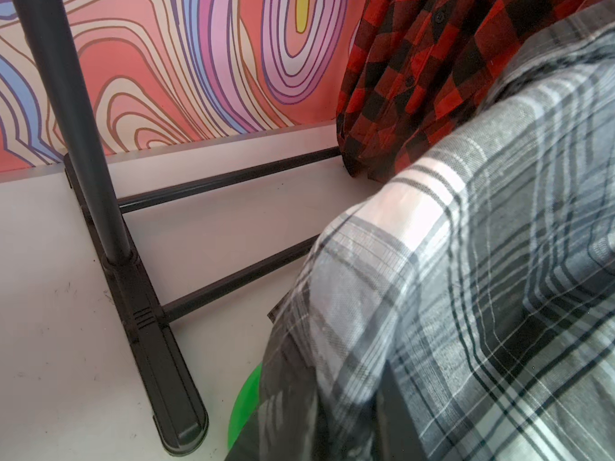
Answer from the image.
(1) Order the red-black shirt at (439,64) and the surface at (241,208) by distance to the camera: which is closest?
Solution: the red-black shirt at (439,64)
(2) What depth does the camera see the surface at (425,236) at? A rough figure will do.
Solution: roughly 8 centimeters
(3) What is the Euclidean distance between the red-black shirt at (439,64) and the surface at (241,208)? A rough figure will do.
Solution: roughly 35 centimeters
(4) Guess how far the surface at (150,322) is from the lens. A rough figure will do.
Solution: roughly 33 centimeters
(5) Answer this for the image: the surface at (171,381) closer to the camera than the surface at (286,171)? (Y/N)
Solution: Y
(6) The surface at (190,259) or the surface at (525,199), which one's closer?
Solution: the surface at (525,199)
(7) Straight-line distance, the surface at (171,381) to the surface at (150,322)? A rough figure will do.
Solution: roughly 6 centimeters
